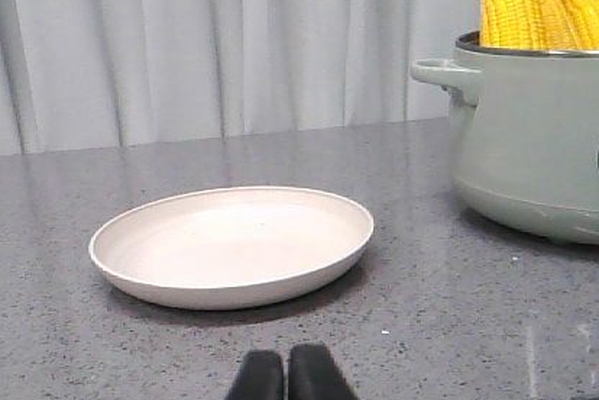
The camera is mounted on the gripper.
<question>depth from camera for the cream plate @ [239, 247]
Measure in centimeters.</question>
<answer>52.5 cm.</answer>
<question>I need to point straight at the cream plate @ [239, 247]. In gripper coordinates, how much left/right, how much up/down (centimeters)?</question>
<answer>Go 2.4 cm to the left and 14.1 cm down.</answer>
